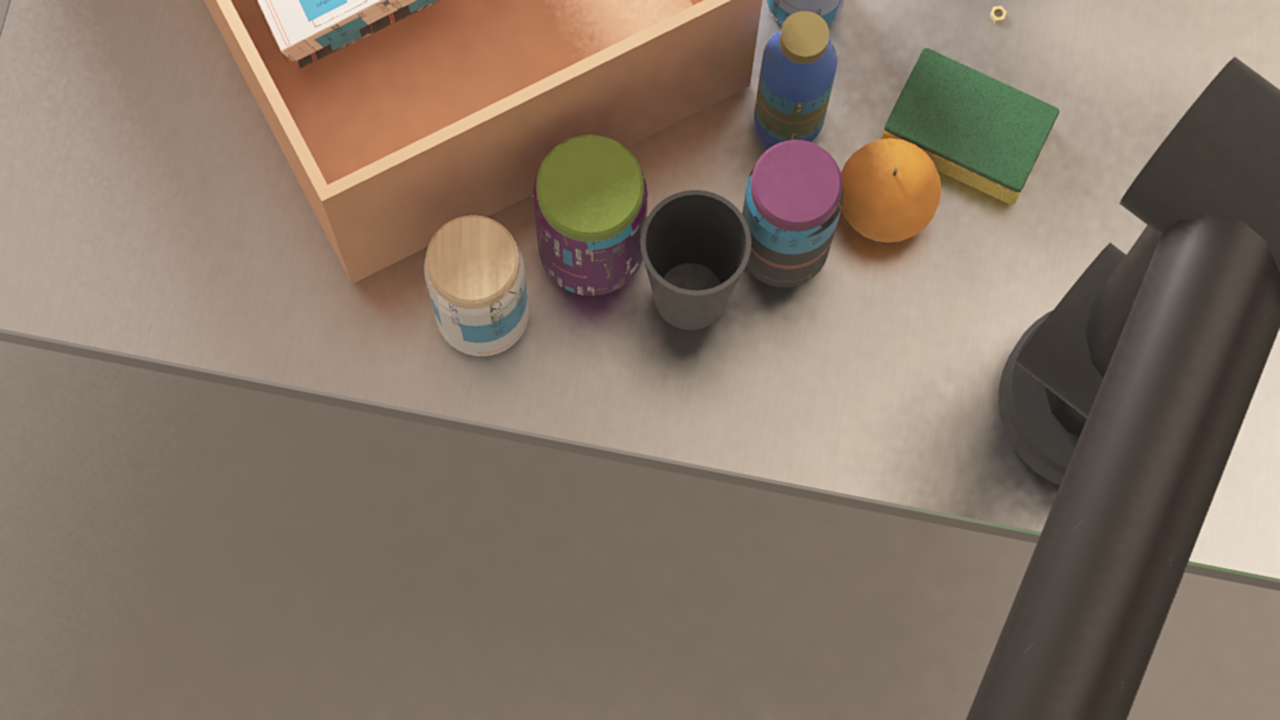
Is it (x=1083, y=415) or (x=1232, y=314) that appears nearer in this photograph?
(x=1232, y=314)

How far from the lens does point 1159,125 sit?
1634 millimetres

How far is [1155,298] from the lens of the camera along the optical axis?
3.909ft

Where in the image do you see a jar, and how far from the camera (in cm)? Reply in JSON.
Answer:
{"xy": [590, 214], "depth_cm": 148.2}

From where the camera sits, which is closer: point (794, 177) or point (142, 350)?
point (794, 177)

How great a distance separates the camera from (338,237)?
4.942 ft

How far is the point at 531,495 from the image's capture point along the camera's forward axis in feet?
7.86

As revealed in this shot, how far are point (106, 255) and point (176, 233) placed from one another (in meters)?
0.05

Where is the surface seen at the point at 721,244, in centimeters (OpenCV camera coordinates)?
(5.2, -7.4, 155.1)

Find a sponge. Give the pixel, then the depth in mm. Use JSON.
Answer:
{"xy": [971, 125], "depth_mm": 1599}

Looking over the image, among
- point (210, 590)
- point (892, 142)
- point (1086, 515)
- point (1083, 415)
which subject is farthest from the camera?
point (210, 590)

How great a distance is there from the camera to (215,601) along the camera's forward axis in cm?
236.5

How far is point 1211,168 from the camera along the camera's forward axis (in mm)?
1183

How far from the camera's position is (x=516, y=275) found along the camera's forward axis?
148.3 centimetres

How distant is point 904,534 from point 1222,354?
123.1 centimetres

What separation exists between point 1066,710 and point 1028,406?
1.418ft

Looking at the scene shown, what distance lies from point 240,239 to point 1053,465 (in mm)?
552

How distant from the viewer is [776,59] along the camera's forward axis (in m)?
1.52

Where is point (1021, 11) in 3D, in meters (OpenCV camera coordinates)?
(0.261, -0.238, 1.654)
